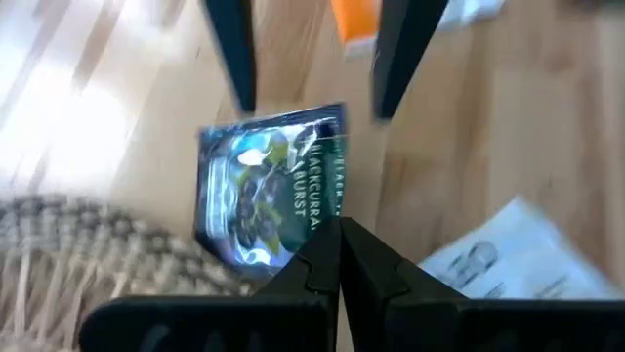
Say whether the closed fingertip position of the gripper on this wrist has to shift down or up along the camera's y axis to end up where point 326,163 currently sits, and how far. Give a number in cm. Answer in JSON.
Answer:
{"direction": "up", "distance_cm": 2.4}

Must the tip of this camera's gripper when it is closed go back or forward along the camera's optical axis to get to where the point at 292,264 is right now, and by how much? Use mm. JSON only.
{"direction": "back", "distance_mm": 39}

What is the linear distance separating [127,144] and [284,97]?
0.088m

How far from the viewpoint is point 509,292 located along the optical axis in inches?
4.50

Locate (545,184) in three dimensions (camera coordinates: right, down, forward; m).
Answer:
(0.094, 0.002, 0.128)

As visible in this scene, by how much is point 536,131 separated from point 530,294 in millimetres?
69

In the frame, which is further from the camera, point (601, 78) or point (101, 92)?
point (101, 92)

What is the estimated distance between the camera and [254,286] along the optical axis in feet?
0.422

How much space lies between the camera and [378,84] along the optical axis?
98 mm

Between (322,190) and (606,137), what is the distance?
122mm

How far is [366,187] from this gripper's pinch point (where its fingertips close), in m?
0.036

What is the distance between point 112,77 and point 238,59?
0.140 meters

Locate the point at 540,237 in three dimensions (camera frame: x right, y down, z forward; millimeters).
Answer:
(86, 22, 120)

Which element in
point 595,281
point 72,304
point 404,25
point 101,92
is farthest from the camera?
point 101,92

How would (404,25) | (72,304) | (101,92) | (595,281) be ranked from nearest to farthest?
1. (404,25)
2. (595,281)
3. (72,304)
4. (101,92)

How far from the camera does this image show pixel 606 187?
0.124 m

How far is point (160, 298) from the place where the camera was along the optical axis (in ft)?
0.115

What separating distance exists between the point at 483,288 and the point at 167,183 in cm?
14.6

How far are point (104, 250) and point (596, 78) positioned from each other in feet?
0.770

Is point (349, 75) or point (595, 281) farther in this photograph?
point (349, 75)

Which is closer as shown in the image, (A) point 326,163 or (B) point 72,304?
(A) point 326,163

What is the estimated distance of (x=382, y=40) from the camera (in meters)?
0.100

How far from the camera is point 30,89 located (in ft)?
0.633

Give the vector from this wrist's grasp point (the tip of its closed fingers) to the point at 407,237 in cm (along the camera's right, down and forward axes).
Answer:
(2.8, 0.5, 2.0)

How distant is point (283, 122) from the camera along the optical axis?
125 millimetres

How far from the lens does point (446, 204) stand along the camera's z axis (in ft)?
0.431

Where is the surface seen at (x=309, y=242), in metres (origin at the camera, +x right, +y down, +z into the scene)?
(-0.001, 0.017, 0.083)
